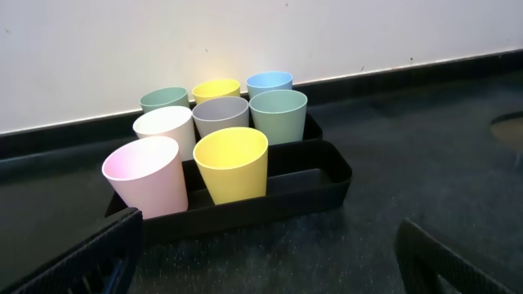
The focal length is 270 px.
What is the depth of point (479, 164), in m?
0.336
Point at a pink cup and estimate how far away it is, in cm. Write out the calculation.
Position in the image: (147, 176)
Edge pixels: (112, 185), (182, 171)
Span in pixels = sqrt((182 - 112)**2 + (185 - 171)**2) = 71 px
Real span ~ 6.9 cm
Depth = focal length * real span / span in pixels = 270 * 6.9 / 71 = 26.2 cm
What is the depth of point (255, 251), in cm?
26.8
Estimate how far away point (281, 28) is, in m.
0.478
